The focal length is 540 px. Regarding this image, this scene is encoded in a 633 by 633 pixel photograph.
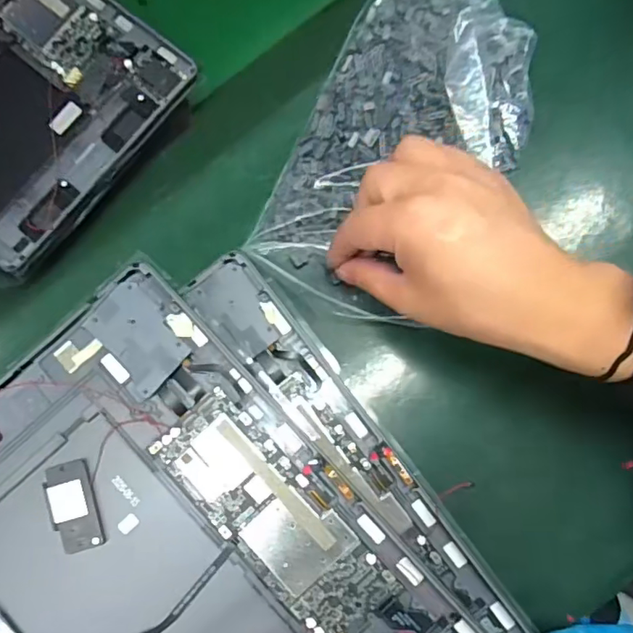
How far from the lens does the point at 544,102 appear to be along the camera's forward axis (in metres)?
0.374

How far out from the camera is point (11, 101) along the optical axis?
13.64 inches

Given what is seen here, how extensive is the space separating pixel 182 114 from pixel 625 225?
275 millimetres

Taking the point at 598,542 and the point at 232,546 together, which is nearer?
the point at 232,546

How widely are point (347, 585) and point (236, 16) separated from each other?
367 mm

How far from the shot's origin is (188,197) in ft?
1.159

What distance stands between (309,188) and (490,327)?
15.1 cm

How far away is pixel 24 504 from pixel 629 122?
0.407m

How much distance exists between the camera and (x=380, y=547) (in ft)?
0.758

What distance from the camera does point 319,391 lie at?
0.274 metres

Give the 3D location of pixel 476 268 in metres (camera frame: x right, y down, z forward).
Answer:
(0.070, -0.018, 0.253)

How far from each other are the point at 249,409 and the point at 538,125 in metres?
0.260

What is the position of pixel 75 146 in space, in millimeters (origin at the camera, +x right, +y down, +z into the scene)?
(-146, -98, 339)

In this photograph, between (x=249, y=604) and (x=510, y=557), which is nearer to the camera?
(x=249, y=604)

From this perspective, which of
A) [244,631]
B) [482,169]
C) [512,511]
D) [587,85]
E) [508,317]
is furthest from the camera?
[587,85]

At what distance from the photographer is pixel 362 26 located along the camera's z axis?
37.2 cm

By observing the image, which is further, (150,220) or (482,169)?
(150,220)

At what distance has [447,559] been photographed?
0.256 m

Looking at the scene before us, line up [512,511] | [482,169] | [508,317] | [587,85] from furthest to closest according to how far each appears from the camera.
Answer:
[587,85]
[512,511]
[482,169]
[508,317]

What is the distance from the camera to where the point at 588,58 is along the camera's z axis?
1.263ft

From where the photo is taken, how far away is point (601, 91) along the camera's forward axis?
0.379 m

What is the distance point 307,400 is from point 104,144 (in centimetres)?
20.2

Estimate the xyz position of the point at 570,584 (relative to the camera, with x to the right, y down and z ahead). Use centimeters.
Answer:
(14.7, 15.7, 30.1)
